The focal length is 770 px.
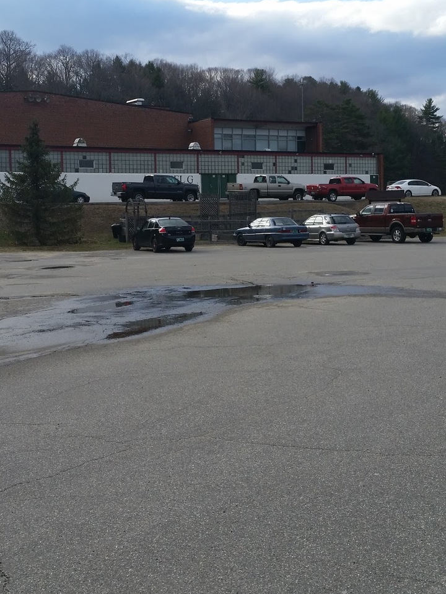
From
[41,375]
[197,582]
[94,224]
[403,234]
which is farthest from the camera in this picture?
[94,224]

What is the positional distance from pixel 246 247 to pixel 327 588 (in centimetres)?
3254

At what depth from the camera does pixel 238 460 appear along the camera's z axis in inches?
232

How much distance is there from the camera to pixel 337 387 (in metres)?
8.12

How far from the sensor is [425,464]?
227 inches

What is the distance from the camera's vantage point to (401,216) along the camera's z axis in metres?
38.3

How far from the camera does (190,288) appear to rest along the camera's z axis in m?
18.2

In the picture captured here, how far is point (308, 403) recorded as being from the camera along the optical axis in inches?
295

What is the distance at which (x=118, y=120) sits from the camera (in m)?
74.4

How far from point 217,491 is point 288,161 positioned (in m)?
65.6

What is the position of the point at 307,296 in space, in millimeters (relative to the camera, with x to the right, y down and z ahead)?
(1790, -24, 16265)

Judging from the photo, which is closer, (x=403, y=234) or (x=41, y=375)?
(x=41, y=375)

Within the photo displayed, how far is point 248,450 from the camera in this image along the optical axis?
611 centimetres

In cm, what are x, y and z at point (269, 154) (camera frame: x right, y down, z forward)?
(411, -1273, 6782)

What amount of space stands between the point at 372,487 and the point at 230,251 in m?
27.8

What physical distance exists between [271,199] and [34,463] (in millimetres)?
52263

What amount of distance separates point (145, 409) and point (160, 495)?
2.19 metres

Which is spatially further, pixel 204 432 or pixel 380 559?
pixel 204 432

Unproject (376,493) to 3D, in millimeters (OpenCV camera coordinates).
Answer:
(1025, 1313, 5203)

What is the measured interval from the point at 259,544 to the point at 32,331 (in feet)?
28.0

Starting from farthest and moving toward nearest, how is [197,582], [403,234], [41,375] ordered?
[403,234] > [41,375] > [197,582]

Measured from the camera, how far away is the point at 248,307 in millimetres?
14650

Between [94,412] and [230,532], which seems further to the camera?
[94,412]
